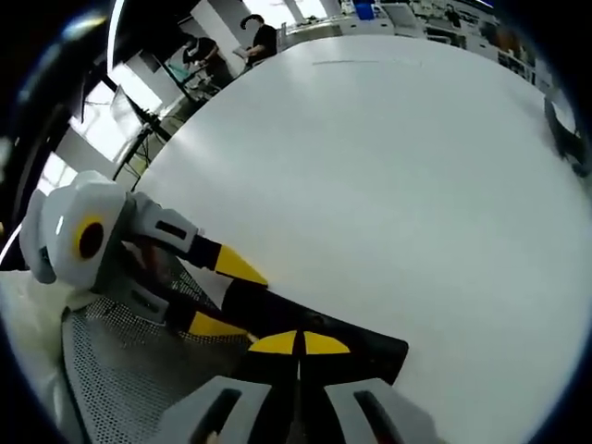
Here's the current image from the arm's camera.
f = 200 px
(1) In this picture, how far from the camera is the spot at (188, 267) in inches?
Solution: 8.1
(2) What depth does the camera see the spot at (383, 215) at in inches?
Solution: 5.9
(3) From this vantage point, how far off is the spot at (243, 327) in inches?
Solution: 5.0
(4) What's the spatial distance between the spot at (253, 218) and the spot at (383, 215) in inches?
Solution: 5.0
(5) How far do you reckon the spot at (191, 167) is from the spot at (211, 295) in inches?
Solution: 11.0
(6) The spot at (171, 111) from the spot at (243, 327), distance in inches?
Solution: 80.3
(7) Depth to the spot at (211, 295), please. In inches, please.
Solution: 7.0
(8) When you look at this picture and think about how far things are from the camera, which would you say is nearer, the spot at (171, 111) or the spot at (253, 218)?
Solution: spot at (253, 218)
